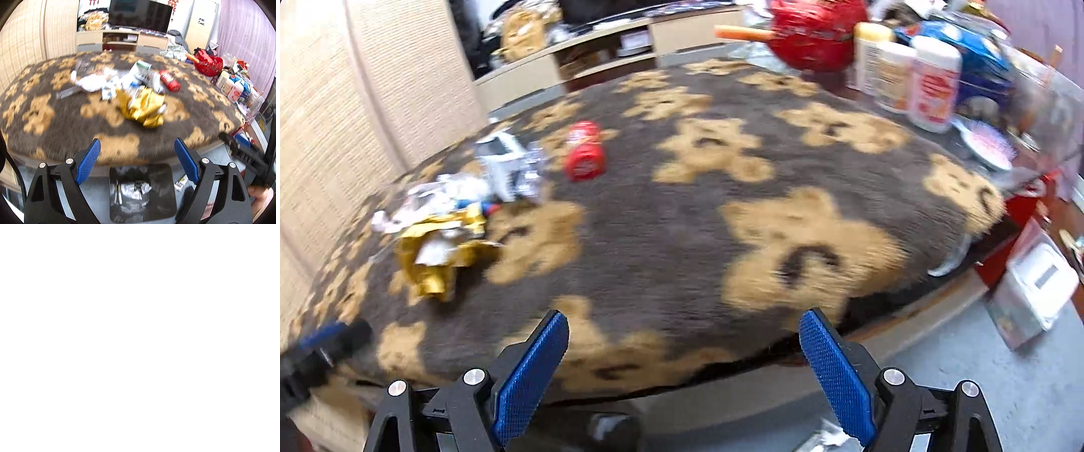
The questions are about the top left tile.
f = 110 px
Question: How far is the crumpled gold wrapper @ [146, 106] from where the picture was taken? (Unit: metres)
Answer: 0.167 metres

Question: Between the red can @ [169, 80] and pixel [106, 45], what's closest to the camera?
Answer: The red can @ [169, 80]

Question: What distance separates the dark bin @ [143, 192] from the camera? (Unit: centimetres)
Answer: 35.4 centimetres

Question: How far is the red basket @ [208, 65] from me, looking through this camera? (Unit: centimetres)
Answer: 46.3 centimetres

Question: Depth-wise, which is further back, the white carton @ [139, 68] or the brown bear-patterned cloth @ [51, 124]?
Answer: The white carton

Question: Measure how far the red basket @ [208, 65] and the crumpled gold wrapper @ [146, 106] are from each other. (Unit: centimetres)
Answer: 54.9 centimetres

